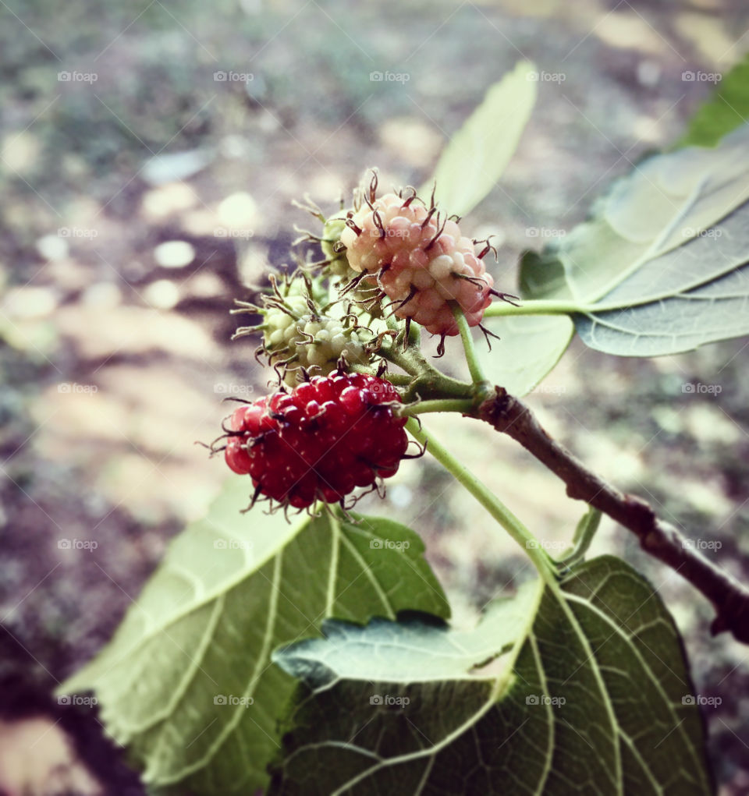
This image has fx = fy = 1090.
Where along the depth axis is the red mulberry near (319,439), counting from the camera (cm)? Digits only.
=> 11.4
Where along the depth axis is pixel (583,659), counting from the camera (cm)? Digits only.
=> 13.5
Where along the depth axis is the green leaf near (485,143), counting from the camera (cm)? Digits only.
=> 15.1
Where along the depth axis is the unripe green mulberry near (306,334), counting from the camera (cm)? Digits only.
=> 11.9
Where along the depth axis is pixel (568,620), counting from the camera (cm)? Digits only.
=> 13.7
Where along the depth axis is pixel (668,241), counting from the camera (cm)? Digits only.
=> 15.0
Please report the distance between the lens and pixel (381,573). (in cm) Digits only.
=> 14.8
Tell me how far it is between the green leaf near (485,143) and pixel (583,659). (in cm) Digits only.
=> 7.0
